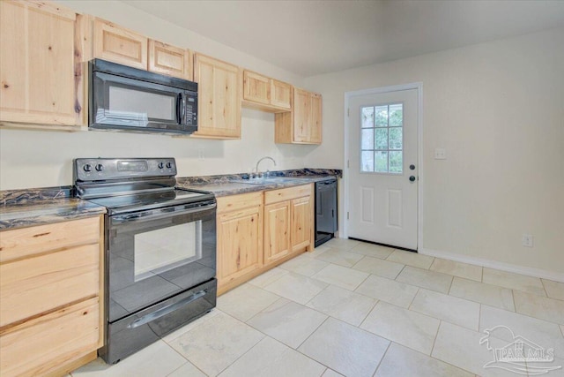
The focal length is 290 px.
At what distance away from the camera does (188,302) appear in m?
2.04

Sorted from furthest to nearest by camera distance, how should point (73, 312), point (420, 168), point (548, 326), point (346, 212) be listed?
point (346, 212) → point (420, 168) → point (548, 326) → point (73, 312)

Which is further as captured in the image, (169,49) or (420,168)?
(420,168)

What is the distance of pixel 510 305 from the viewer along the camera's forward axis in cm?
231

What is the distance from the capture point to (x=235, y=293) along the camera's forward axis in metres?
2.53

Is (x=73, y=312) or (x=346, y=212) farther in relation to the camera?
(x=346, y=212)

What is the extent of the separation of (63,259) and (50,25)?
1303 millimetres

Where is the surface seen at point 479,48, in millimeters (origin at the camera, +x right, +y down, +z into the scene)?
(2060, -1459, 3029)

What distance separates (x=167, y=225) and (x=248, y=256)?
981 millimetres

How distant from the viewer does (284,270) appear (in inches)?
119

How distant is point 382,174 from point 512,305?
6.16ft

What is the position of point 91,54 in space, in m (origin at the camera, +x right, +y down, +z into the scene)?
(-1.20, -0.84, 1.83)

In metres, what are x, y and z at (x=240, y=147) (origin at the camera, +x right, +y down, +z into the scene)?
(-0.48, -0.47, 3.36)

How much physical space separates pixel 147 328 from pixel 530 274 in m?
3.49

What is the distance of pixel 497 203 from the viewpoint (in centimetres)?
304

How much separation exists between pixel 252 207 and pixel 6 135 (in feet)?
5.74

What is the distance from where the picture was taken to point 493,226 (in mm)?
3076

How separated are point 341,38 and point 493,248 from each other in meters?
2.71

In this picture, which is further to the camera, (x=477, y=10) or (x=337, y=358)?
(x=477, y=10)

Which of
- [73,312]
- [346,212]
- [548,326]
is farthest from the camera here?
[346,212]

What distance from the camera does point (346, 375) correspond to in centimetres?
158

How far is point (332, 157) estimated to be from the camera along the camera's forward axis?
13.6 feet

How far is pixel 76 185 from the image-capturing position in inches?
78.7
